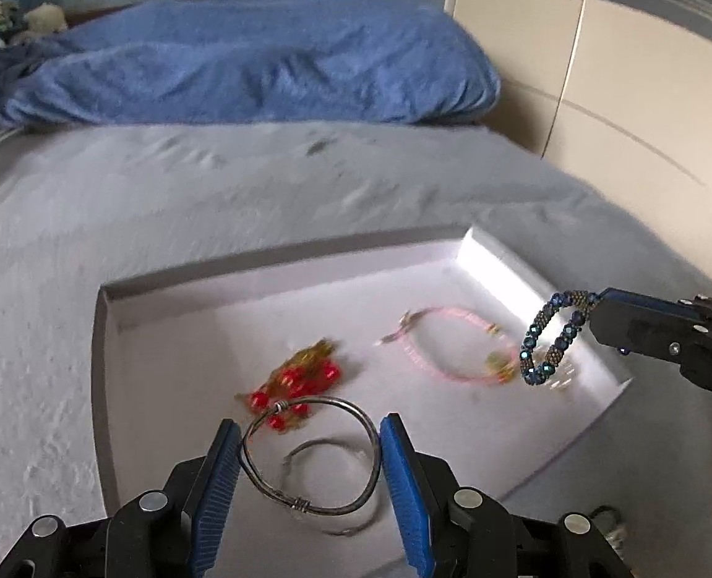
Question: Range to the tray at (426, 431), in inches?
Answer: About 7.6 inches.

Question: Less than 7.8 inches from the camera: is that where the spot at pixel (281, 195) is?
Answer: No.

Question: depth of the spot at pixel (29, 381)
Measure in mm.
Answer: About 160 millimetres.

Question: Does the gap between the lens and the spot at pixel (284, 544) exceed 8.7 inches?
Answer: No.

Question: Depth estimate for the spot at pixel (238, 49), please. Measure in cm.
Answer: About 72.0 centimetres.

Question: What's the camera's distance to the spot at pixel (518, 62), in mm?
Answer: About 1381 millimetres.

